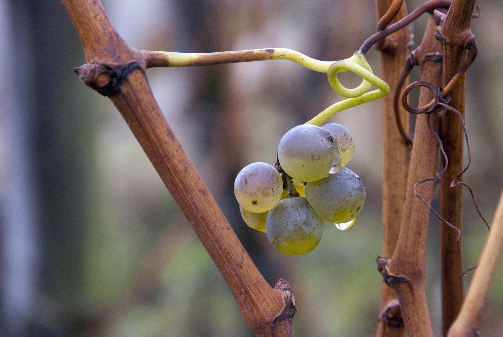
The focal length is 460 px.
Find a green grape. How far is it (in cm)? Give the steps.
Position in the image: (337, 196)
Endpoints: (307, 202), (365, 190)
Apparent span = √((365 - 307)² + (202 - 190)²) = 59 px
Real span ≈ 1.3 cm
Depth = focal length · real span / apparent span = 460 · 1.3 / 59 = 10.1 cm
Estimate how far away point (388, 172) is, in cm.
14.1
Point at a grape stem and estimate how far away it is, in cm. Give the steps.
Position in the image: (232, 58)
Endpoints: (144, 56), (333, 61)
Apparent span = √((333 - 144)² + (61 - 56)²) = 189 px
Real span ≈ 3.8 cm
Depth = focal length · real span / apparent span = 460 · 3.8 / 189 = 9.2 cm
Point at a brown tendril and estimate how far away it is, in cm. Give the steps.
Position in the image: (441, 112)
Endpoints: (424, 81), (474, 268)
Apparent span = √((474 - 424)² + (268 - 81)²) = 194 px
Real span ≈ 4.4 cm
Depth = focal length · real span / apparent span = 460 · 4.4 / 194 = 10.4 cm
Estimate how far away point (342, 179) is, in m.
0.105
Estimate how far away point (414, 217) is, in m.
0.108
